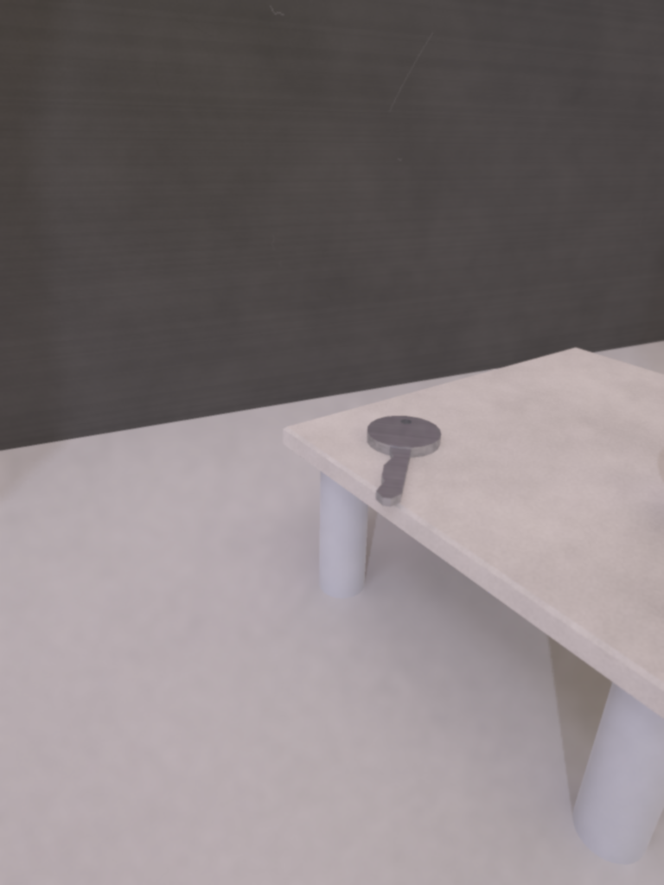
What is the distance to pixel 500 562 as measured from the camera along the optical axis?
15.2cm

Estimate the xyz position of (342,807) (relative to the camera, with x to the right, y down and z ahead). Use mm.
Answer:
(3, 98, 166)

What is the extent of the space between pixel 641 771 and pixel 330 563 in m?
0.12

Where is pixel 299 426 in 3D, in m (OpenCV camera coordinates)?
(-0.012, -0.006, 0.220)

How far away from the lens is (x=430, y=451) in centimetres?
20.2

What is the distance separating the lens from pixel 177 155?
322 mm

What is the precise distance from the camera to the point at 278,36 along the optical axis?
1.048 feet

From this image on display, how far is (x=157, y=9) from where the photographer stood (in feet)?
0.96

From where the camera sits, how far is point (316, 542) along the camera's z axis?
273 millimetres

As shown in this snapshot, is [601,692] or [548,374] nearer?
[601,692]

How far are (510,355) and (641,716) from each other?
1.235 feet

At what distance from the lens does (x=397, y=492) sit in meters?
0.17

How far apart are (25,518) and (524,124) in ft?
1.24

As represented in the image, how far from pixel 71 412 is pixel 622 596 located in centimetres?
30.7

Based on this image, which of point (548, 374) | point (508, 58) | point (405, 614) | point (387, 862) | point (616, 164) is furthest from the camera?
point (616, 164)

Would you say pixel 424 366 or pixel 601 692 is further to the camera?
pixel 424 366

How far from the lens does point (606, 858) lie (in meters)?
0.15
